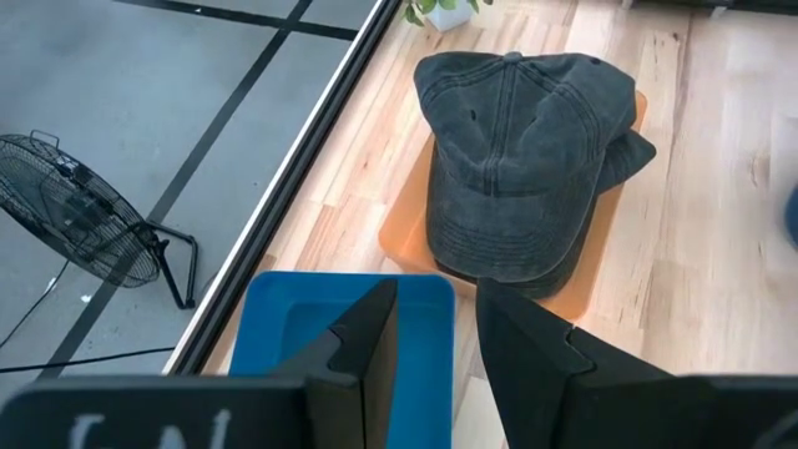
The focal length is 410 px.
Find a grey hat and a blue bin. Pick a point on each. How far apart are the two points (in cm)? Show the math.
Grey hat: pixel (530, 116), depth ≈ 35.0 cm
Blue bin: pixel (297, 301), depth ≈ 41.5 cm
Gap across the image ≈ 27.9 cm
Depth gap = 41.5 - 35.0 = 6.5 cm
Total distance = √(gap across the image² + depth gap²) = √(27.9² + 6.5²) = 28.6 cm
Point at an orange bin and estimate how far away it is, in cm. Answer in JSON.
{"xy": [403, 232], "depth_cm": 39.3}
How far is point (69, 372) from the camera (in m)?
1.310
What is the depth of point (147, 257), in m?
1.232
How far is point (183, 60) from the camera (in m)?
2.017
